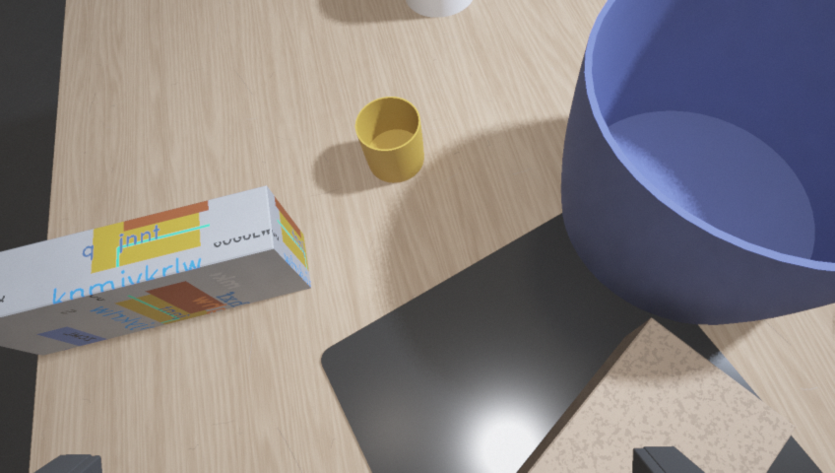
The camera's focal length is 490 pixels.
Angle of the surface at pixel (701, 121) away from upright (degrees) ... 90
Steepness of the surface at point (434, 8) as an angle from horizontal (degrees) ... 88
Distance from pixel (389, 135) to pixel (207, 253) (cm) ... 17.3
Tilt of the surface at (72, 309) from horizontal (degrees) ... 90
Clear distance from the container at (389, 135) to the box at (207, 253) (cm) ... 7.2
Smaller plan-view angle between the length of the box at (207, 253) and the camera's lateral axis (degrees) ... 13
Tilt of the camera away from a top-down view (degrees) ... 24
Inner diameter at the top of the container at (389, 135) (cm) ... 4.5
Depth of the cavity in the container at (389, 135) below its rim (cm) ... 3.9
